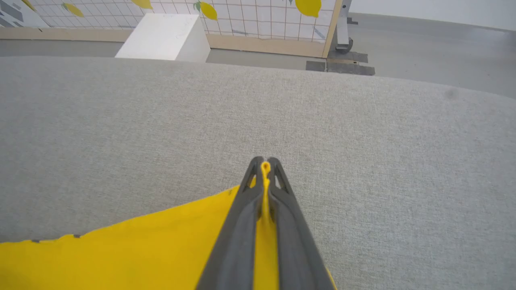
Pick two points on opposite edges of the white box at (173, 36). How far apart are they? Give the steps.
Real size ≈ 26.3 cm
Endpoints: (130, 34), (206, 39)
Apparent size = √((206 - 130)² + (39 - 34)²) = 76 px
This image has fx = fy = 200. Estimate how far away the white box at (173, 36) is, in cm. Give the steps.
Distance = focal length × real size / apparent size = 200 × 26.3 / 76 = 69.2 cm
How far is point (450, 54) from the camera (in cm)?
73.9
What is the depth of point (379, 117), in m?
0.232
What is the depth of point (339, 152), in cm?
21.1
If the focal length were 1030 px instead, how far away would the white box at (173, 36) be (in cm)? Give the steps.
Distance = focal length × real size / apparent size = 1030 × 26.3 / 76 = 356.4 cm
